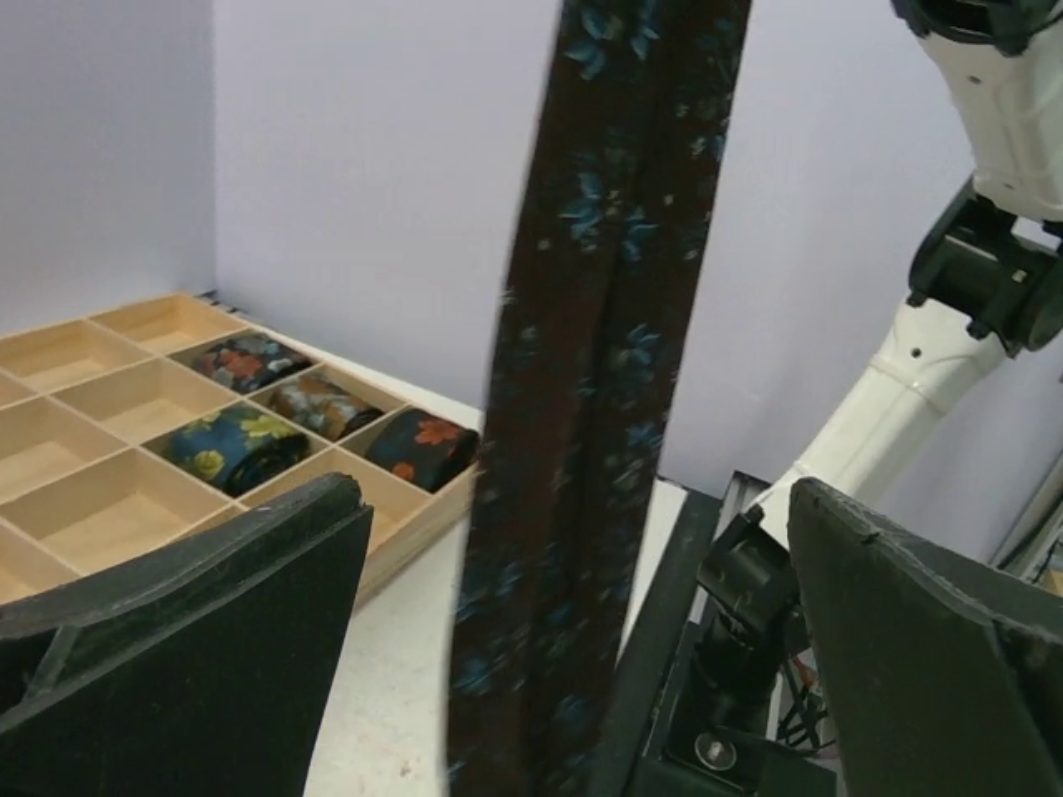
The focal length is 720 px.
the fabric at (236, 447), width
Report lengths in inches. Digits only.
3.2

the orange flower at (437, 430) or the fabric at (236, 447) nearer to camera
fabric

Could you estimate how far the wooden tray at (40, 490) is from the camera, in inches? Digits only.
20.4

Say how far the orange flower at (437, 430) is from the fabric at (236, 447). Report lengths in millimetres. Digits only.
170

